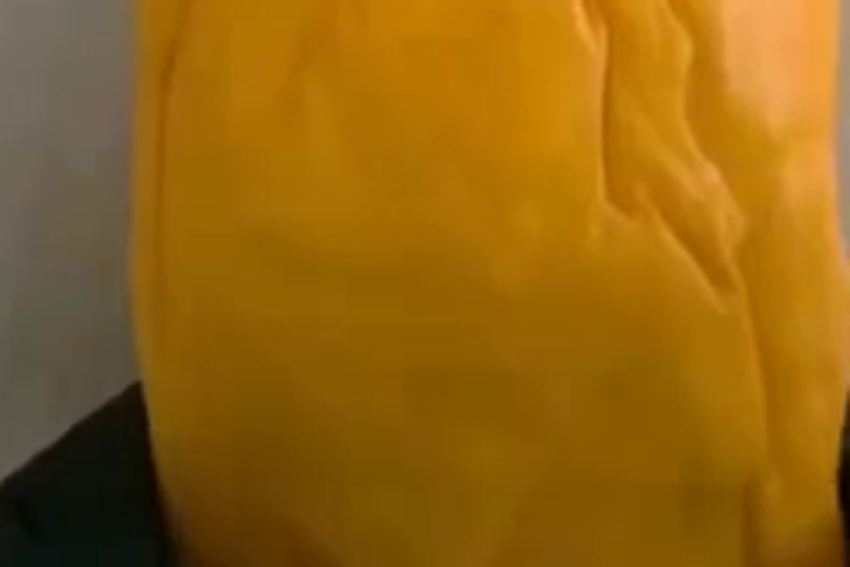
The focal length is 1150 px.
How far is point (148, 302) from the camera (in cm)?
7.1
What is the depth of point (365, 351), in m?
0.07
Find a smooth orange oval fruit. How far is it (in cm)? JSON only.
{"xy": [491, 285], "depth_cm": 6.7}
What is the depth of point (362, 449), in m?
0.07
